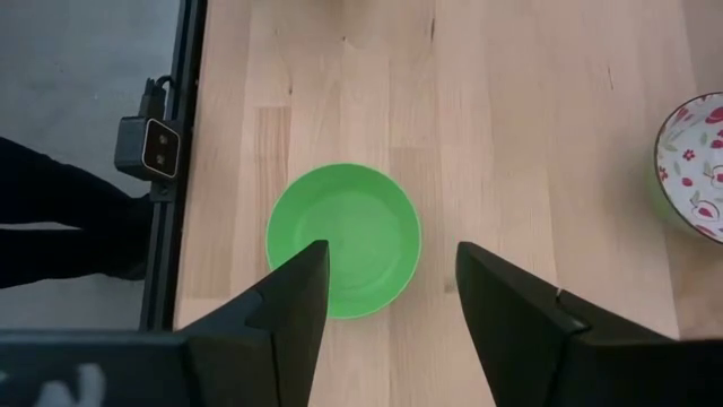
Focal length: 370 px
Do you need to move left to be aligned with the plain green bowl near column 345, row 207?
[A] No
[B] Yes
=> B
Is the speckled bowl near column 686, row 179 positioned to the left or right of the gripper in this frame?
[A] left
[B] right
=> B
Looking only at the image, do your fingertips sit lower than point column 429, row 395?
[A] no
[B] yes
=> A
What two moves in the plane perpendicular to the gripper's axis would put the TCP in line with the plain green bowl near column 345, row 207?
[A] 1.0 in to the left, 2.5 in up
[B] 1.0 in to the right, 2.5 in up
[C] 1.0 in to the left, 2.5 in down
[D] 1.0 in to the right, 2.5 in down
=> C
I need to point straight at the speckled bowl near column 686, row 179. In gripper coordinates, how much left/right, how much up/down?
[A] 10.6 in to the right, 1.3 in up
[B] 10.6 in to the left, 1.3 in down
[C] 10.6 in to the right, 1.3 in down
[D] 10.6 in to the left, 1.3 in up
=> C
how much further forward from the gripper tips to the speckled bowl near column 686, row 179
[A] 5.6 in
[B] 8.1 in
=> B
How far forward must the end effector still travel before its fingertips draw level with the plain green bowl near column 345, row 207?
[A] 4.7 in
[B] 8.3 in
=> B
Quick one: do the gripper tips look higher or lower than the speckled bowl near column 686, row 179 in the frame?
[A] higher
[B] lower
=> B
